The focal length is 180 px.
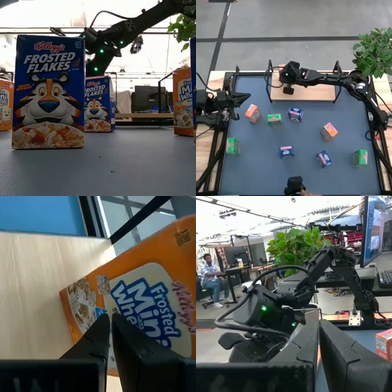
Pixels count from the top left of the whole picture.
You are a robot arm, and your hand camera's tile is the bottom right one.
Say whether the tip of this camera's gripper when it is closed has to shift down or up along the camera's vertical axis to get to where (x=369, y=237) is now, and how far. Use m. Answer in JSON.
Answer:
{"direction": "up", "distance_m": 0.344}

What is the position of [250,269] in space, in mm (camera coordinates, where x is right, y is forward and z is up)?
(-1014, 4157, 563)

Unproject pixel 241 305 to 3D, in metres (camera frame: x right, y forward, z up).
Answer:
(-0.095, 0.323, -0.021)

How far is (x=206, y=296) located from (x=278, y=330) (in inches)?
218.08

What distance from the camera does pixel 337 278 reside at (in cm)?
117.6

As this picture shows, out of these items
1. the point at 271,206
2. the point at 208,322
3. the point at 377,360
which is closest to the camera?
the point at 377,360

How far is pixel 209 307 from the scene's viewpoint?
461.3cm

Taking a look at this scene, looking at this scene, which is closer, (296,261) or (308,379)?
(308,379)

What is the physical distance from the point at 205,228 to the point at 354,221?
4968 millimetres

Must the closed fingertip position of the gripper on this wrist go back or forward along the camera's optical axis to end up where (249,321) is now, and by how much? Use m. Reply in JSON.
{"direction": "forward", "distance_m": 0.186}

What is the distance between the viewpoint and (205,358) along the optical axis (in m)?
2.29

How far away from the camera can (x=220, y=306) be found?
4.45 meters

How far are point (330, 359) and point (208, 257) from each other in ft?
16.02

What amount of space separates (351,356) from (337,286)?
3.739 feet

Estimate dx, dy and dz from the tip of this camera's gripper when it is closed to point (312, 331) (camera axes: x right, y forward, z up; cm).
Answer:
(-0.6, -2.5, 0.2)

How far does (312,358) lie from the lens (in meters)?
0.06

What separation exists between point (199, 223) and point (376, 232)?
206.08 inches

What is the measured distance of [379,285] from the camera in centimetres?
107.8

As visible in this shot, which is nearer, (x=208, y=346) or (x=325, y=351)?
(x=325, y=351)

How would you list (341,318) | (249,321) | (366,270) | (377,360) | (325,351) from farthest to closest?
(366,270), (341,318), (249,321), (325,351), (377,360)

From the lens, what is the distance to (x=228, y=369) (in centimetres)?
3.6

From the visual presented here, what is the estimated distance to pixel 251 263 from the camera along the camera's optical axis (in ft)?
14.24

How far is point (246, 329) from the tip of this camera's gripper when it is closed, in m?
0.21

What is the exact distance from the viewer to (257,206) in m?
4.55

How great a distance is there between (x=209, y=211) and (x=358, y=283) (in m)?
5.33

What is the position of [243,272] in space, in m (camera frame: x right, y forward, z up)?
(-1.219, 4.307, 0.504)

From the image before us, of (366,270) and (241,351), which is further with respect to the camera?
(366,270)
